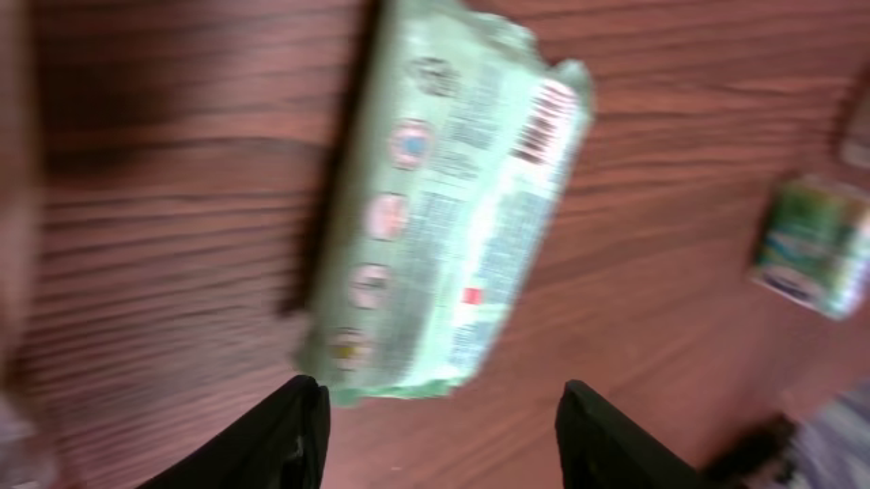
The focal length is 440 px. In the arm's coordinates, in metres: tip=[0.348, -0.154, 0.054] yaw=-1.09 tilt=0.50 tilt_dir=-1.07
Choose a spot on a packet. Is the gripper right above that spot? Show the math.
Packet: pixel (813, 251)
Going straight down, the gripper lands at: (360, 300)
Error right in the picture ≈ 0.273 m
Error up in the picture ≈ -0.040 m (measured in the arm's xy plane; from this camera angle, the point appears above the landing spot)
Picture right, in the arm's axes = (cos(yaw), sin(yaw)) = (cos(-1.09), sin(-1.09)) = (0.462, -0.887)
Picture up, in the arm's axes = (-sin(yaw), cos(yaw)) = (0.887, 0.462)
Move = error right × picture right + error up × picture up = 0.273 × (0.462, -0.887) + (-0.040) × (0.887, 0.462) = (0.091, -0.261) m
Target = tip + move = (0.348, -0.154) + (0.091, -0.261) = (0.439, -0.415) m
Distance to move = √(0.091² + (-0.261)²) = 0.276 m
Lined up (within 0.02 m)? 0.276 ≥ 0.02, so no
